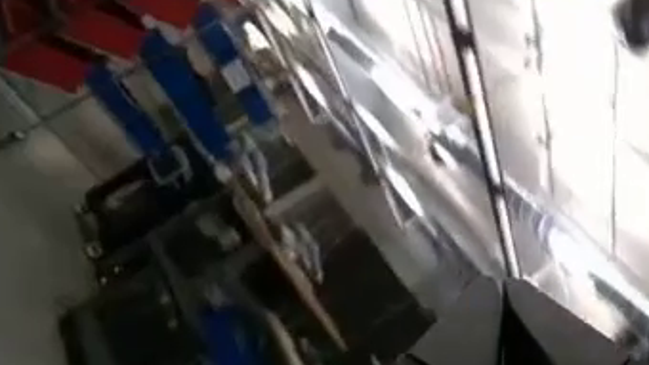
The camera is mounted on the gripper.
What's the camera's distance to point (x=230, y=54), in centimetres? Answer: ~492 cm
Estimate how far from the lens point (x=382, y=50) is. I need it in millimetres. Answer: ~4515 mm
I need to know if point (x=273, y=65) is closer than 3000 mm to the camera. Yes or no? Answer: No
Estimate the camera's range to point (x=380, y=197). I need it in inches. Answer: ~203 in
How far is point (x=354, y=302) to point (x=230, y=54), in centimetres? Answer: ~210 cm
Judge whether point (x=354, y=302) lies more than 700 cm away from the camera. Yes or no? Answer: No
